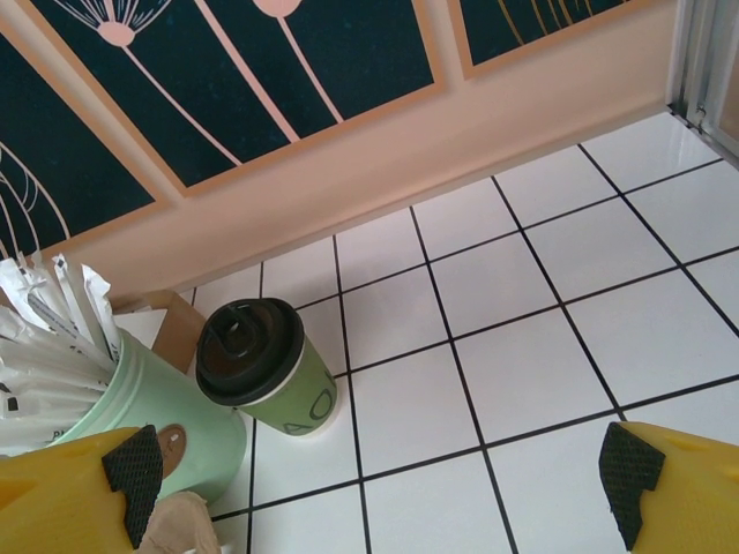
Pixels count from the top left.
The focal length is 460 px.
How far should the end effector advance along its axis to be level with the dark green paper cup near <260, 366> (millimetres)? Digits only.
186
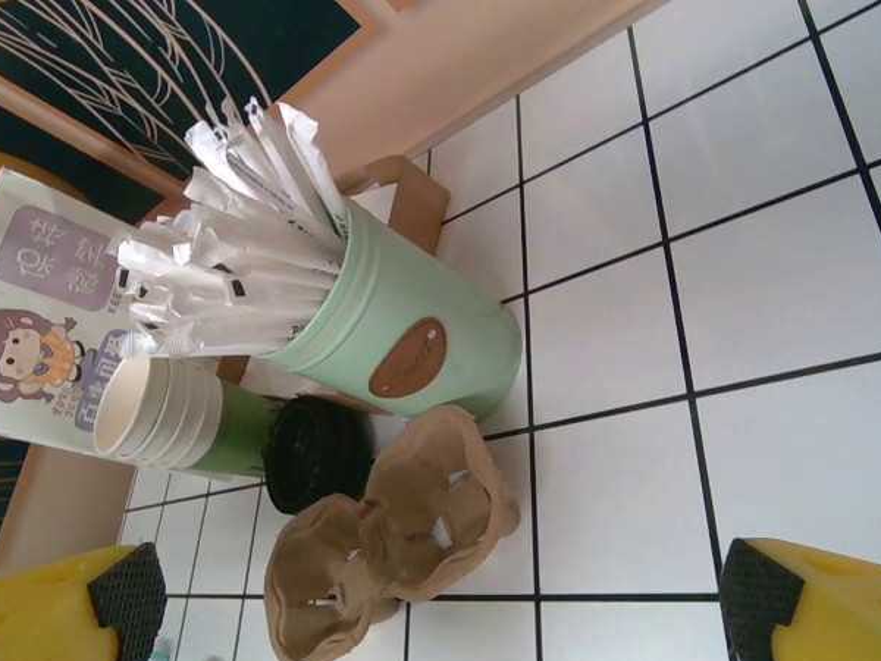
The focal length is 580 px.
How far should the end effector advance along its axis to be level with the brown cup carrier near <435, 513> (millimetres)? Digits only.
238
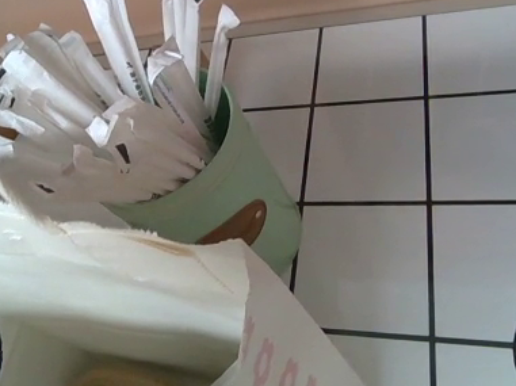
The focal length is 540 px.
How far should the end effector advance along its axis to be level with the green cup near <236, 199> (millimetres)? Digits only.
208
